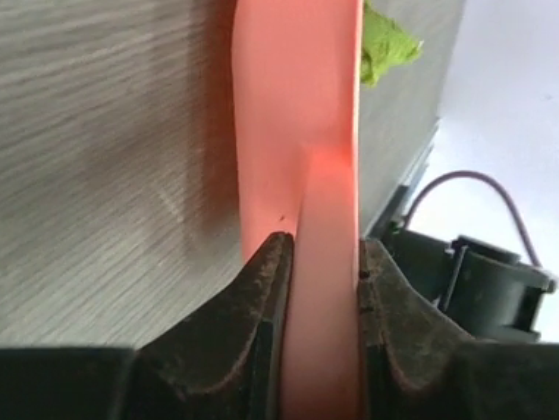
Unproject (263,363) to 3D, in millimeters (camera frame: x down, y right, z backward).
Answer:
(20, -2, -83)

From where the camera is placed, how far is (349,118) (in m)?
0.155

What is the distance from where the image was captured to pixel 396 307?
0.316 ft

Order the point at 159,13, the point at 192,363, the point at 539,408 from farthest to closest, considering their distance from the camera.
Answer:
the point at 159,13, the point at 192,363, the point at 539,408

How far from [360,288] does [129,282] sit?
0.272ft

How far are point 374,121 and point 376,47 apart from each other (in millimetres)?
191

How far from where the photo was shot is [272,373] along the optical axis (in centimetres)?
9.1

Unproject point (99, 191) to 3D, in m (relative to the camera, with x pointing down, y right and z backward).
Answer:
(-0.004, -0.040, -0.145)

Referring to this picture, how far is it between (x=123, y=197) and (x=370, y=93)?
0.849 feet

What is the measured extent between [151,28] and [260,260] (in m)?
0.060

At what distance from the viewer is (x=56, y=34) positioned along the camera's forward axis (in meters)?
0.117

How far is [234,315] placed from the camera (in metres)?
0.095

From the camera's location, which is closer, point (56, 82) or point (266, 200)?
point (56, 82)

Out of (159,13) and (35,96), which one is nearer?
(35,96)

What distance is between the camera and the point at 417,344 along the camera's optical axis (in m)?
0.083

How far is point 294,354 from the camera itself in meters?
0.100

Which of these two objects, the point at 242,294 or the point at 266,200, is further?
the point at 266,200

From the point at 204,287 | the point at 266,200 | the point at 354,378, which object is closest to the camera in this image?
the point at 354,378

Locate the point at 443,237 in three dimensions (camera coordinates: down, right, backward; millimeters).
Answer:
(39, 239, -908)

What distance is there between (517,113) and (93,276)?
736 millimetres

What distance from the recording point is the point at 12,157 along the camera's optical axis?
4.59 inches

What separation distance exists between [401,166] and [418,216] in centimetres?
32.4

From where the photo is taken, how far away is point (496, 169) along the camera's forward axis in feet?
2.722
